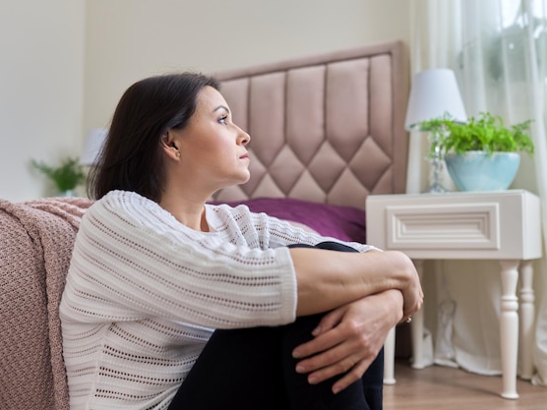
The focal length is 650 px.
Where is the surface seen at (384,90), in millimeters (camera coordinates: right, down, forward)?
(475, -489, 2766)

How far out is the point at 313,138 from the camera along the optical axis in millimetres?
2917

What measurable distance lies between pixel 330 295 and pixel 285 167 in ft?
6.93

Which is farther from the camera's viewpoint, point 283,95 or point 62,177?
point 62,177

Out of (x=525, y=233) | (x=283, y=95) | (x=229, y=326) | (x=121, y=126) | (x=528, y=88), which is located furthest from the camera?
(x=283, y=95)

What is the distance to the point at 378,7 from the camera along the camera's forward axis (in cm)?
295

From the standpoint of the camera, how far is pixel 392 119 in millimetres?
2760

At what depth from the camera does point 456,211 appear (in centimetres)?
210

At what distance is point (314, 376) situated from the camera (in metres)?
0.85

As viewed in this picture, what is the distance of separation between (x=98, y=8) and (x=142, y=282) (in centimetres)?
343

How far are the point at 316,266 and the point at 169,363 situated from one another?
29 centimetres

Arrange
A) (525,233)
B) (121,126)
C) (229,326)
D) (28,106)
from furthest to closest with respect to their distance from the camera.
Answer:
(28,106)
(525,233)
(121,126)
(229,326)

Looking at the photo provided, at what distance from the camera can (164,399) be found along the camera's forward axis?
97 cm

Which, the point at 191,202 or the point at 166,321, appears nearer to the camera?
the point at 166,321

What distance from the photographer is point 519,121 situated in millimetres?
2481

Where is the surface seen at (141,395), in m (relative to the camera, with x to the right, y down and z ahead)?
(-0.20, 0.28, 0.95)

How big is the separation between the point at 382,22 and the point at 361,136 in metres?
0.56

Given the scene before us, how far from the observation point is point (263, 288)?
85 cm

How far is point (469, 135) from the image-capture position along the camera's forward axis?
2249mm

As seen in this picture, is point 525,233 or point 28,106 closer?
point 525,233

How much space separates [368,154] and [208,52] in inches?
47.2

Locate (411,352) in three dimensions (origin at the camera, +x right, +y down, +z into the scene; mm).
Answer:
(575, 614, 2683)

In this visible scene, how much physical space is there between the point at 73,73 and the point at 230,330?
3345 millimetres
